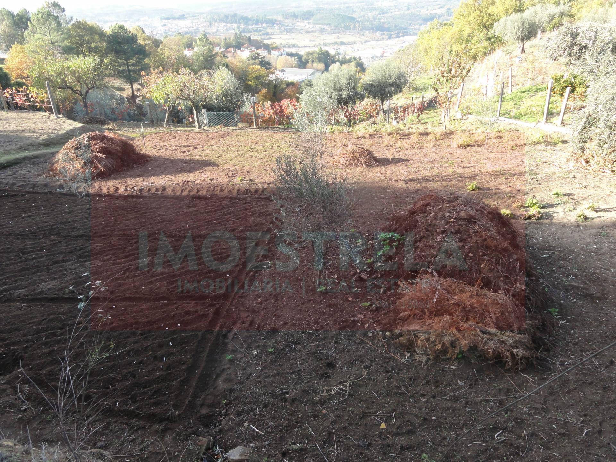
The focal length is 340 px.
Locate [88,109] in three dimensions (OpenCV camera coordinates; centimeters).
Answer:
(-1183, -651, 1842)

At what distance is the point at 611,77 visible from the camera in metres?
7.09

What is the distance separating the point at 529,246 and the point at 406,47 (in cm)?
5910

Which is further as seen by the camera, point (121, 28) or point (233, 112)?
point (121, 28)

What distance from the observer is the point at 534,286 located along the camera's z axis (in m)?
4.04

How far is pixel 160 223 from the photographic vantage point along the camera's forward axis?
635 cm

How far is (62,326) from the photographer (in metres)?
3.86

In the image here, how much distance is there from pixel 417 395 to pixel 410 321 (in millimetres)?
866

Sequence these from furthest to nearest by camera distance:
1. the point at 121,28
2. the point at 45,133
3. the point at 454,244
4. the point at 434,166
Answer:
the point at 121,28
the point at 45,133
the point at 434,166
the point at 454,244

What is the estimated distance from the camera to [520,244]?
5078 millimetres

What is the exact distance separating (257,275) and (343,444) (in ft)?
8.70

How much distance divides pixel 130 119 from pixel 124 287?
19913 millimetres

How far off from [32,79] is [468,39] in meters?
29.4

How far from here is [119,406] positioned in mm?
3002

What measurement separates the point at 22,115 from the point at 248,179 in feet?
43.7

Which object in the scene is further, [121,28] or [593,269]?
[121,28]

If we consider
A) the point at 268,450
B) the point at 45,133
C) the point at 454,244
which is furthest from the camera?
the point at 45,133

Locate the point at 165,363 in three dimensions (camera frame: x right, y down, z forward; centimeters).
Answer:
(-145, 134, 347)

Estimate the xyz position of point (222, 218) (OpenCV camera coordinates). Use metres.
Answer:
(-1.64, -0.24, 6.59)

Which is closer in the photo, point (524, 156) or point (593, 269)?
point (593, 269)

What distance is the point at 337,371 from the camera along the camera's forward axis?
335 centimetres

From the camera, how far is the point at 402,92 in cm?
2312

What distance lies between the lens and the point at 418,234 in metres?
4.73
